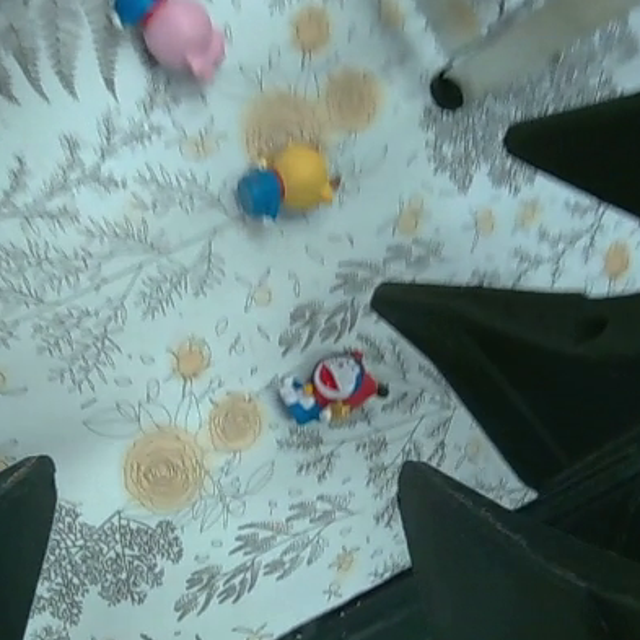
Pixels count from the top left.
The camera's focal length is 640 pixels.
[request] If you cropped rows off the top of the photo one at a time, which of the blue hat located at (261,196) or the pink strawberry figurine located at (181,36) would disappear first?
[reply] the pink strawberry figurine
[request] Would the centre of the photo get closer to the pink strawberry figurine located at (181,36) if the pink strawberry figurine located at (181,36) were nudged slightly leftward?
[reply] no
